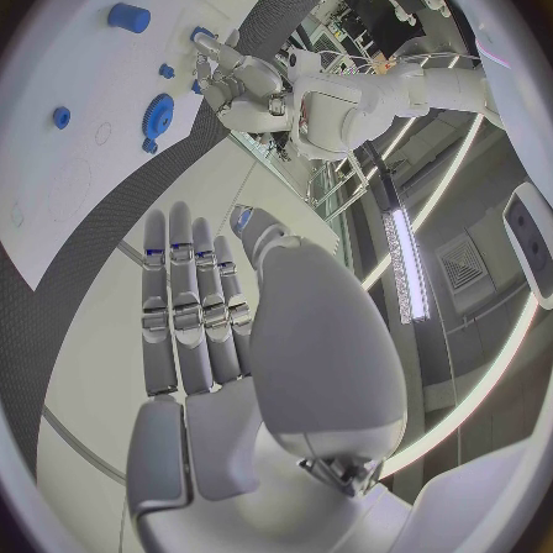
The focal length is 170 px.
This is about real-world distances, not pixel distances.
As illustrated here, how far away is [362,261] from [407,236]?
7.193 ft

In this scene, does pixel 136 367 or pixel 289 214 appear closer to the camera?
pixel 136 367

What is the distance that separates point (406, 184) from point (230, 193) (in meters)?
3.518

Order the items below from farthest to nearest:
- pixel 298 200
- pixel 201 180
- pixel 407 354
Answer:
pixel 407 354, pixel 298 200, pixel 201 180

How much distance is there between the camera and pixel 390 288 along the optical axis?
2005 mm

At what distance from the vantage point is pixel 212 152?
1.057m

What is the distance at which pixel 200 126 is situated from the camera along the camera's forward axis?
0.357 metres

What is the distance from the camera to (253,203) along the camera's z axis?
124.6cm

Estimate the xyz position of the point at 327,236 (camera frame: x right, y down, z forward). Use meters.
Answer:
(0.448, -0.280, 1.410)

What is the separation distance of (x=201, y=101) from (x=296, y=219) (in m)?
1.100

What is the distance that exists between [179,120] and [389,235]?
0.742 meters

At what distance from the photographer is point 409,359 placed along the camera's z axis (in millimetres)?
1515

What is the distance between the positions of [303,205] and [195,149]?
992mm

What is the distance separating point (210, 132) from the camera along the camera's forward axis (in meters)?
0.454

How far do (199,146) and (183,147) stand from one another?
0.124 m

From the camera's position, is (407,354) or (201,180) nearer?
(201,180)

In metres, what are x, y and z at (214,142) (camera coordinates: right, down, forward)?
(-0.247, -0.432, 0.562)

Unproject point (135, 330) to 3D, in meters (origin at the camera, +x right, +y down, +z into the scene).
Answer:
(-0.770, 0.237, 0.700)

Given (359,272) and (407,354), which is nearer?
(407,354)

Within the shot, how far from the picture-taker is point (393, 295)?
6.351 feet

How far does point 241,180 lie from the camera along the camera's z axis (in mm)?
1236

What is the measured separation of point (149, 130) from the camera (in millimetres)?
170

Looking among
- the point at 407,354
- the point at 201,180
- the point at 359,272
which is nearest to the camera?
the point at 201,180
